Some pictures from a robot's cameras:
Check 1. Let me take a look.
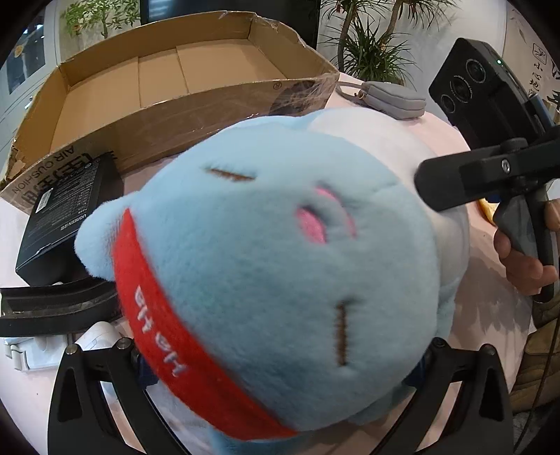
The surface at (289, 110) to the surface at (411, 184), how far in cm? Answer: Roughly 17.6 cm.
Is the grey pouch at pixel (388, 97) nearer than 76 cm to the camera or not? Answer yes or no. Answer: Yes
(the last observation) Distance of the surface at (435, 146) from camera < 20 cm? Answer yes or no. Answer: No
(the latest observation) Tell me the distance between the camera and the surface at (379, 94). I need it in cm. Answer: Somewhere near 32.2 cm.
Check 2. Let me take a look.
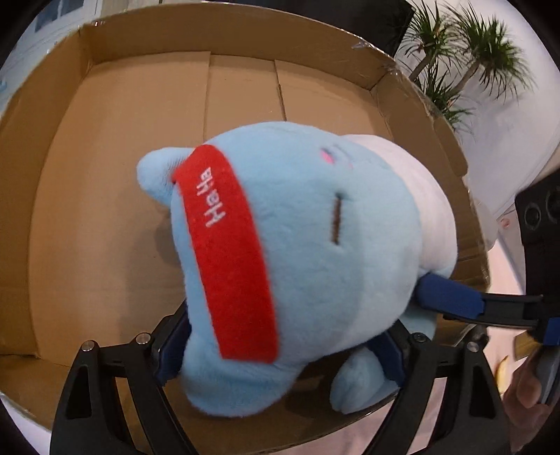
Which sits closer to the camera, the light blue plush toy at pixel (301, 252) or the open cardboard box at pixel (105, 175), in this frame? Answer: That would be the light blue plush toy.
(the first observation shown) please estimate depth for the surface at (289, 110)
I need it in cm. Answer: Roughly 20.3 cm.
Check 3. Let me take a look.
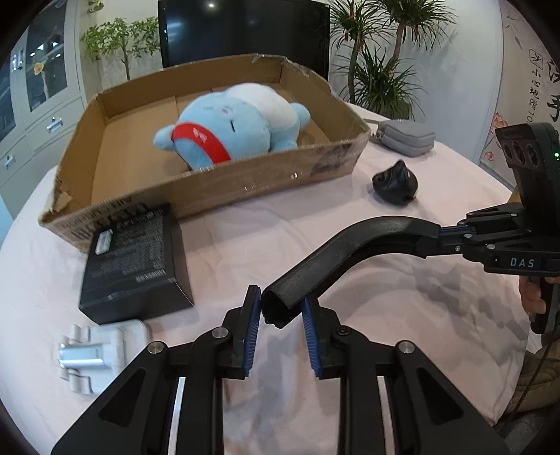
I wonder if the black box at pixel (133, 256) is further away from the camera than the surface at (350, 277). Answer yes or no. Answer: No
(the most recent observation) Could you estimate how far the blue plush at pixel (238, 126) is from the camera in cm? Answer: It's 20.5 cm away.
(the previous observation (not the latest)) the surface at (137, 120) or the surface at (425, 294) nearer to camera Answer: I'd say the surface at (425, 294).
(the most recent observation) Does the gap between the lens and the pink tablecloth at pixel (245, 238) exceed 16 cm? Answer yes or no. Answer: Yes
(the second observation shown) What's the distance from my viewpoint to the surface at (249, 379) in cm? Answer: Maybe 6.9 cm.
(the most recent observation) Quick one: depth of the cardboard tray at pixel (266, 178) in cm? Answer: The camera is 23.1 cm from the cardboard tray at pixel (266, 178).
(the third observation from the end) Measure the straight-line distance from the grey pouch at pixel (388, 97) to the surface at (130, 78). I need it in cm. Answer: They're about 49.0 cm apart.
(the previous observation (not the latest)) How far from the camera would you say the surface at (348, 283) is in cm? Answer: Looks like 6.4 cm.
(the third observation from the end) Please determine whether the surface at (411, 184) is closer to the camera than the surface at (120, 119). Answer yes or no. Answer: Yes
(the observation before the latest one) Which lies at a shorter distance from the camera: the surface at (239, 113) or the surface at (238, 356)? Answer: The surface at (238, 356) is the nearer one.
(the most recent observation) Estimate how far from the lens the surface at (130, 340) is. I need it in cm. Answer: The surface at (130, 340) sits about 12.0 cm away.
